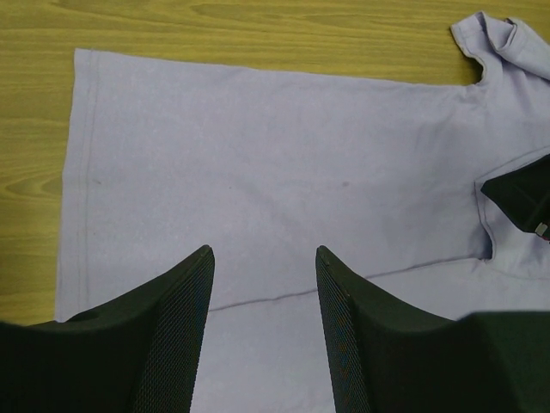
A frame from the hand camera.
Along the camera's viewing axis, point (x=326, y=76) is 34.4 centimetres out.
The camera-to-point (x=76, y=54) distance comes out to 30.2 centimetres.
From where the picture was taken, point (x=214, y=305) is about 30.7 centimetres away.
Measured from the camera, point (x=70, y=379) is 5.2 centimetres away.
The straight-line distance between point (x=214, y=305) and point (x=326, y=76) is 25.1 centimetres.
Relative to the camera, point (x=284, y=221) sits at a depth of 32.4 centimetres.
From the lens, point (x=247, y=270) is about 31.5 centimetres away.
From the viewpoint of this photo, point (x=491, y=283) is 35.9 centimetres away.
